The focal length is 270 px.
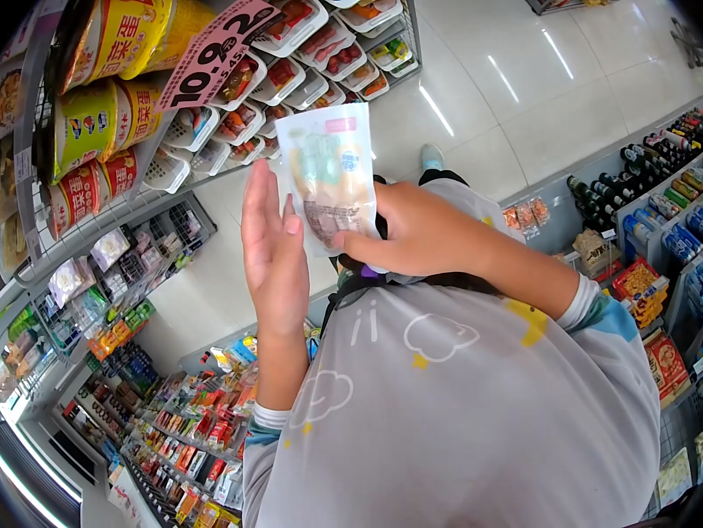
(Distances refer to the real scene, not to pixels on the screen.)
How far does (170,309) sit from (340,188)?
113.94 inches

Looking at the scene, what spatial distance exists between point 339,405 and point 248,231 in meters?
0.18

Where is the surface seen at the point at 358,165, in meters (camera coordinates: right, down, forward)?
(0.005, -0.079, 0.206)

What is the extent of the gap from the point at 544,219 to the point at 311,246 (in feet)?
3.88

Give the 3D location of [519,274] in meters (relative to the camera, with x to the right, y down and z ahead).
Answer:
(0.162, 0.010, 0.224)

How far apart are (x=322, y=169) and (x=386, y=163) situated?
42.60 inches

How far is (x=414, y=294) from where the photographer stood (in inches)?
10.67

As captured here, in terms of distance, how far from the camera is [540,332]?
0.669 feet

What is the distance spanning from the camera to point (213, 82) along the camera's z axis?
313 mm

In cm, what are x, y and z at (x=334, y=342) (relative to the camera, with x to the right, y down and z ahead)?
(-1.9, 9.1, 30.3)

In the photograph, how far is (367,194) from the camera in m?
0.22

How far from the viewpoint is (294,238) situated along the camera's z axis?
0.22m

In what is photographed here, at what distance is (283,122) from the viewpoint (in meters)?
0.24

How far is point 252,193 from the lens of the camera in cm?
21.7

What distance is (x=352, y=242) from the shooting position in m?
0.23

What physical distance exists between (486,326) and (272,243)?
203 mm

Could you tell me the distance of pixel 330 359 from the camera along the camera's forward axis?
285 mm

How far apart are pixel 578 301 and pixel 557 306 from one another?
0.107 feet
